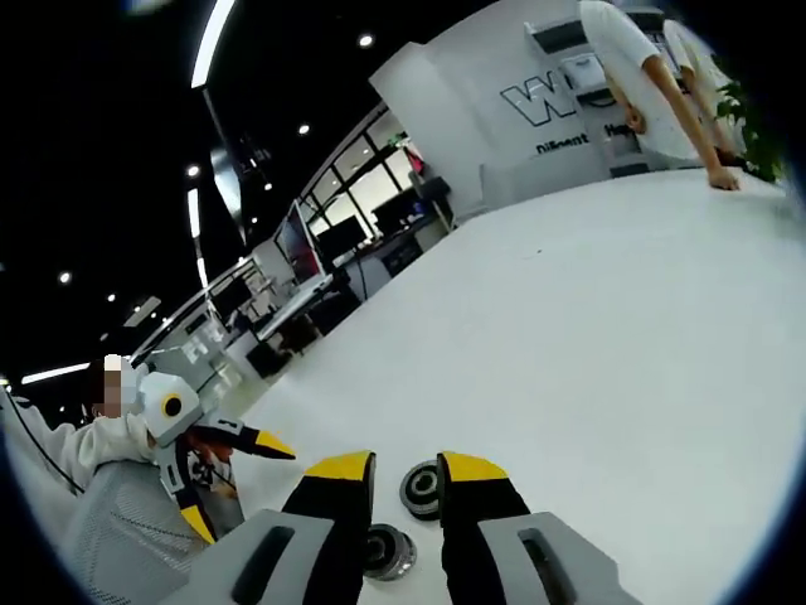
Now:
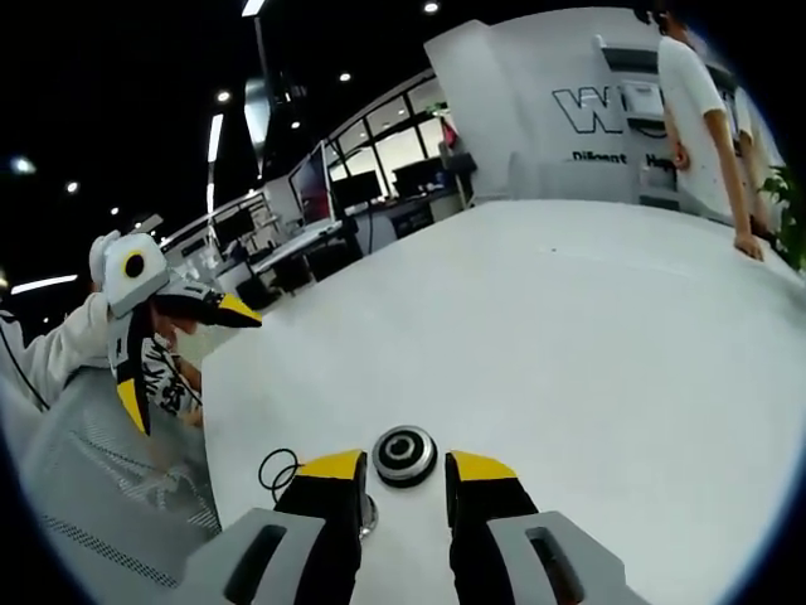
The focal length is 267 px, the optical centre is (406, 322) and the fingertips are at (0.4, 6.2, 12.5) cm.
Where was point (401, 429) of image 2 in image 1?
[423, 465]
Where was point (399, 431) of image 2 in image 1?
[422, 467]
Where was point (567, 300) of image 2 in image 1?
[560, 297]
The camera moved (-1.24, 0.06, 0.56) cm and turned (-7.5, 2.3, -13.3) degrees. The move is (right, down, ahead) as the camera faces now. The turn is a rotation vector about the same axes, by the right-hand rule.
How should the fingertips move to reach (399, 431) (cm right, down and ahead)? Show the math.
Same point in image 1: (422, 467)
Lens distortion: too large to triangulate
Depth: about 17.3 cm
Right of the camera: about -0.5 cm
Down from the camera: about 7.5 cm
Offset = (right, down, depth) - fingertips = (-0.5, 7.5, 17.3) - (0.4, 6.2, 12.5) = (-0.9, 1.3, 4.8) cm
Between the fingers? no
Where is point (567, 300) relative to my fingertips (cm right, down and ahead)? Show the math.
Same point in image 1: (560, 297)
Lens distortion: too large to triangulate
Depth: about 27.6 cm
Right of the camera: about 19.1 cm
Down from the camera: about -2.6 cm
Offset = (right, down, depth) - fingertips = (19.1, -2.6, 27.6) - (0.4, 6.2, 12.5) = (18.7, -8.8, 15.1) cm
Between the fingers? no
